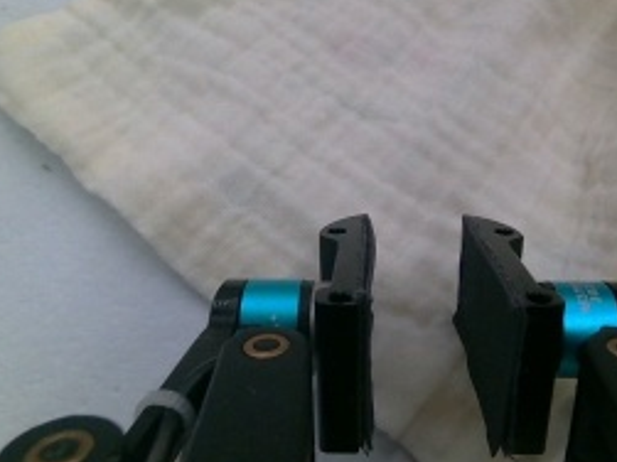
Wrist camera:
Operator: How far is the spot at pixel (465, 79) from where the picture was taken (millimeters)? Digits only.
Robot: 135
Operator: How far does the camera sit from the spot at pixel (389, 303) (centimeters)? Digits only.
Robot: 9.6
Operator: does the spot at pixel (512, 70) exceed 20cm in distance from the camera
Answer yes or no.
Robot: no
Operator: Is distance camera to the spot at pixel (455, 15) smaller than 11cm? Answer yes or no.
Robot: no
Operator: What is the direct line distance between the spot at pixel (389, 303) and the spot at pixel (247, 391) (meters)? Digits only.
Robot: 0.043
